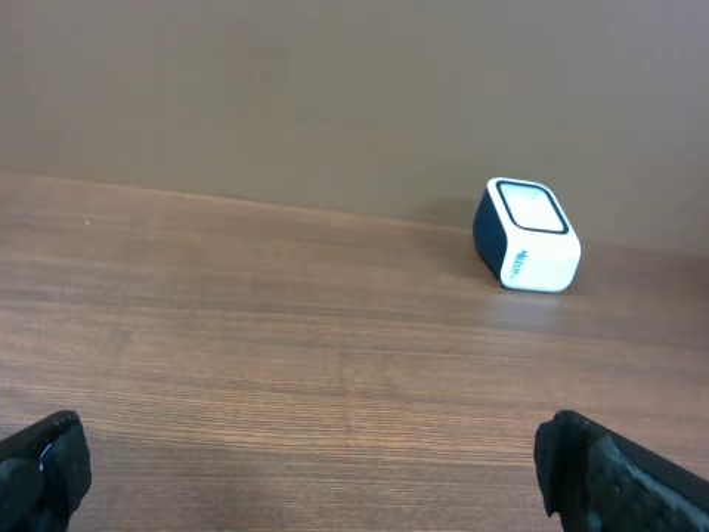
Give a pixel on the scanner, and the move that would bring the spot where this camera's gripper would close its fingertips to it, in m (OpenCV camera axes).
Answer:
[529, 235], offset (0.193, -0.066, 0.429)

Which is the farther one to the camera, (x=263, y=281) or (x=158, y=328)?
(x=263, y=281)

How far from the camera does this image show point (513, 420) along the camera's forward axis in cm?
36.2

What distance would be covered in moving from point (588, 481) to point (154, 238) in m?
0.472

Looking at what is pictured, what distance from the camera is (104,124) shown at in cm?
54.7

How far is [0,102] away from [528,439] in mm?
636

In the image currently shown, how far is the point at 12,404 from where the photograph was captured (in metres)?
0.278

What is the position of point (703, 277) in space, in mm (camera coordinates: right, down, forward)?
(475, 15, 682)

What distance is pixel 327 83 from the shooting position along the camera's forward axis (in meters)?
0.556

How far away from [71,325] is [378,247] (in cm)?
33.2

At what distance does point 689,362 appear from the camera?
0.483 m

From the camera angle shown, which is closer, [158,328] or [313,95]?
[158,328]

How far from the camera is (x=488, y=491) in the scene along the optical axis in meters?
0.302

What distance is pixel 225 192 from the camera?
606mm

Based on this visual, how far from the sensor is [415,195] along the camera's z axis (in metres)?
0.642

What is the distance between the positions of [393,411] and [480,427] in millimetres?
64

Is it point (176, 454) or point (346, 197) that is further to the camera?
point (346, 197)

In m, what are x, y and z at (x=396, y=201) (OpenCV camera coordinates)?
(0.054, -0.085, 0.642)
